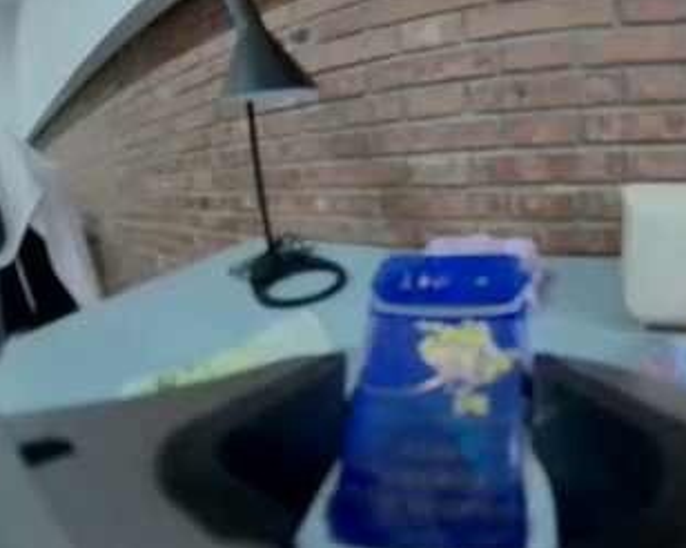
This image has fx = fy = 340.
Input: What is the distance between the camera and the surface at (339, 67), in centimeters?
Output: 56.0 cm
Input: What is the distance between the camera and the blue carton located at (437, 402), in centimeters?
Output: 9.4 cm
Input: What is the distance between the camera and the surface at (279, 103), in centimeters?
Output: 67.9 cm
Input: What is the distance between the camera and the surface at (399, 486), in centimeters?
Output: 8.7 cm
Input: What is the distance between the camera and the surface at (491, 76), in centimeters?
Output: 41.2 cm
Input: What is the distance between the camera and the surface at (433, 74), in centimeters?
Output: 46.2 cm
